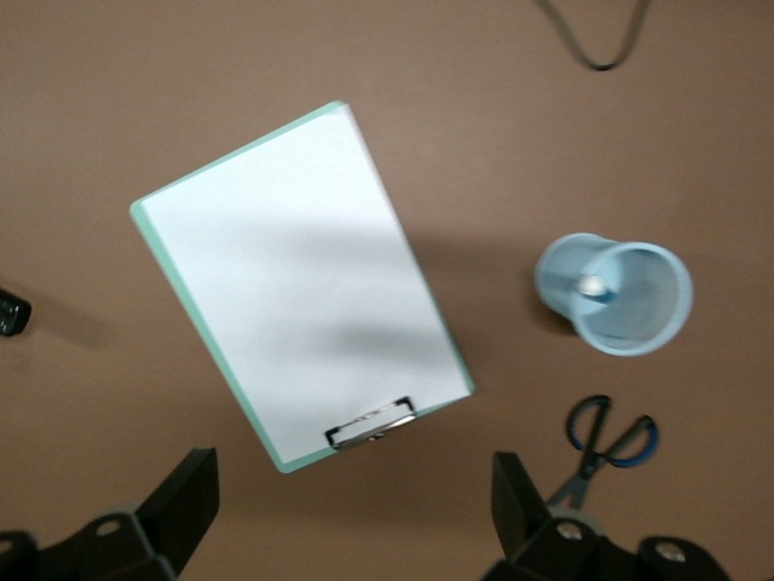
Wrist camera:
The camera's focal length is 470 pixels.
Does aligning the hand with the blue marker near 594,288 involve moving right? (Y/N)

Y

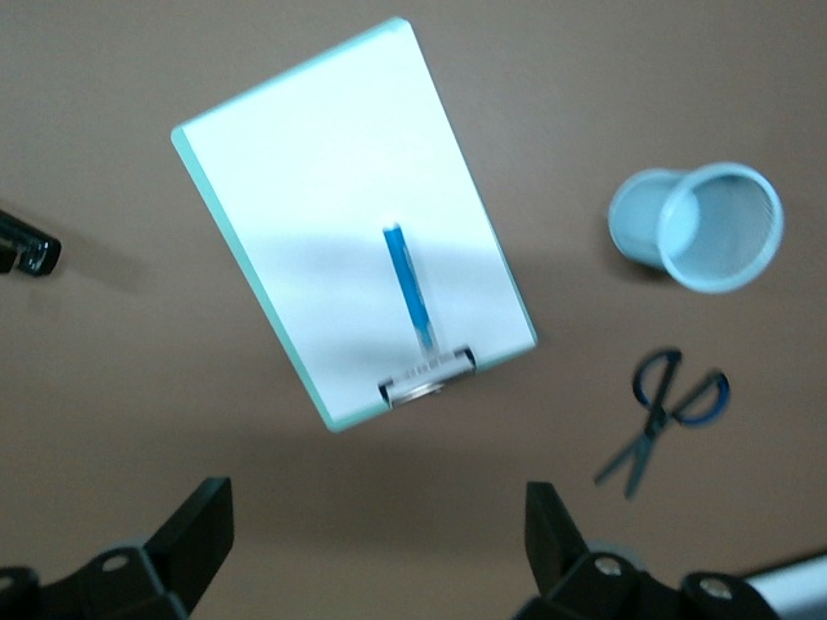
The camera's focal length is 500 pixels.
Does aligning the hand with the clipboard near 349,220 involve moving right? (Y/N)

N

